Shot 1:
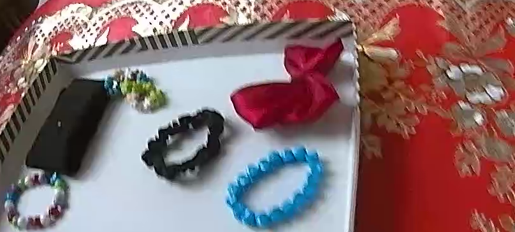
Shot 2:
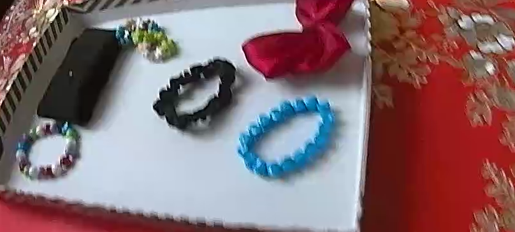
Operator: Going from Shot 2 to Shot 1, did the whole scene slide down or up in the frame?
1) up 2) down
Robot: 2
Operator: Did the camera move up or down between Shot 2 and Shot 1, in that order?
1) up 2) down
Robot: 1
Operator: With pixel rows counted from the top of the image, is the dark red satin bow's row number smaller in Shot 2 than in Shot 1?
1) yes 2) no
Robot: 1
